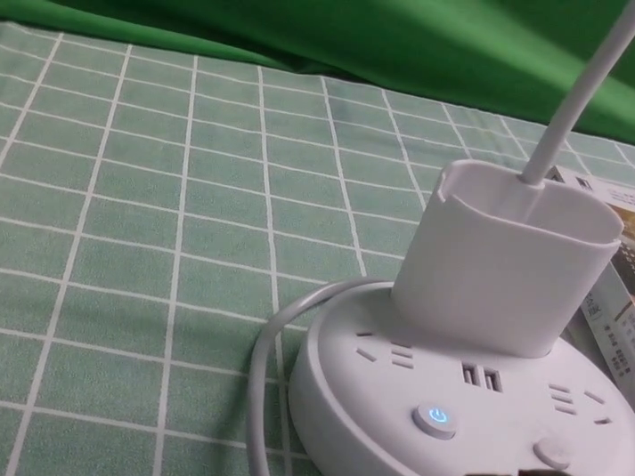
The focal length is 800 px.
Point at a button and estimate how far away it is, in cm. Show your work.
Location: (435, 419)
Endpoints: (415, 410), (455, 430)
Apparent size = sqrt((455 - 415)^2 + (430 - 410)^2) = 45 px
Physical size ≈ 1.5 cm
Depth = focal length * physical size / apparent size = 800 * 1.5 / 45 = 26.7 cm
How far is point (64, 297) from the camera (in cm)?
35.7
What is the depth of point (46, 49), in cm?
56.4
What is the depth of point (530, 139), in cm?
61.9
